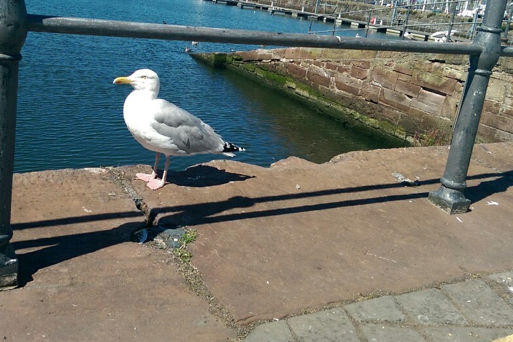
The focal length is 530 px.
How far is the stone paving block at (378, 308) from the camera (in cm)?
245.3
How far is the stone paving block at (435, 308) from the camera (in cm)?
252.1
